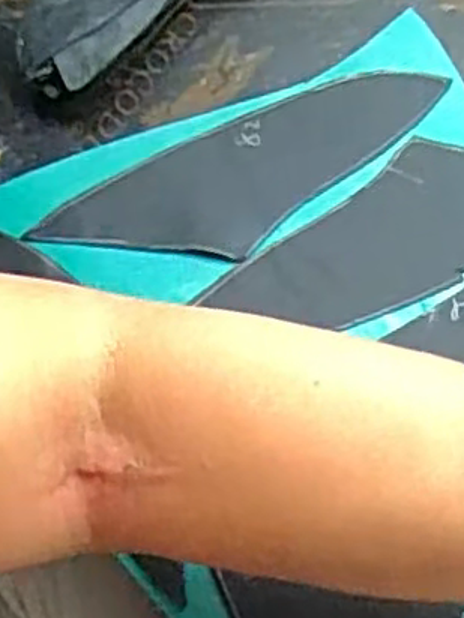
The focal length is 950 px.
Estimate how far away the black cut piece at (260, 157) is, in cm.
44.5
